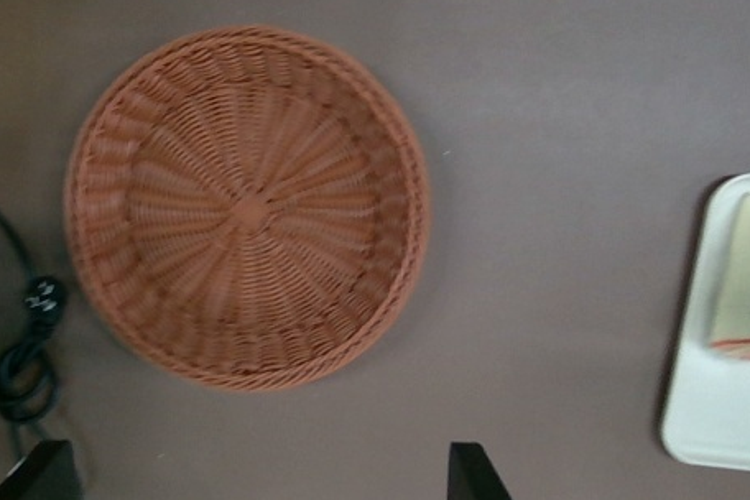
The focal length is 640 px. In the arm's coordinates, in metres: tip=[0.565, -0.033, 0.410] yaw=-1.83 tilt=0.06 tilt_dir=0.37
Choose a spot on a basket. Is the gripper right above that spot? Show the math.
Basket: pixel (249, 198)
Going straight down, the gripper lands at: (314, 257)
Gap right in the picture ≈ -0.055 m
Gap up in the picture ≈ 0.052 m
Picture right, in the arm's axes = (cos(yaw), sin(yaw)) = (cos(-1.83), sin(-1.83)) = (-0.256, -0.967)
Picture up, in the arm's axes = (-sin(yaw), cos(yaw)) = (0.967, -0.256)
Move = gap right · picture right + gap up · picture up = -0.055 · (-0.256, -0.967) + 0.052 · (0.967, -0.256) = (0.064, 0.040) m
Target = tip + move = (0.565, -0.033) + (0.064, 0.040) = (0.629, 0.007) m
Length of the move = √(0.064² + 0.040²) = 0.075 m
Lined up (within 0.02 m)? 0.075 ≥ 0.02, so no
